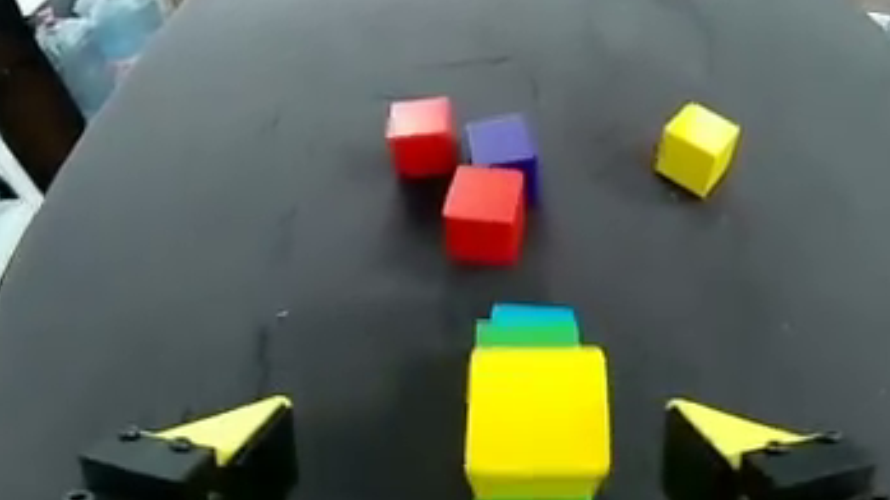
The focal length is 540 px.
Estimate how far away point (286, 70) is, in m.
0.362
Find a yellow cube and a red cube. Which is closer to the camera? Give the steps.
Yellow cube: at (539, 401), depth ≈ 11.1 cm
Red cube: at (483, 213), depth ≈ 22.3 cm
Depths: 11.1 < 22.3
Answer: yellow cube
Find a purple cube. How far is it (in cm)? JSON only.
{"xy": [498, 141], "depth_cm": 25.1}
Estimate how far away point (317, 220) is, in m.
0.267
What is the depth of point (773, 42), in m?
0.353
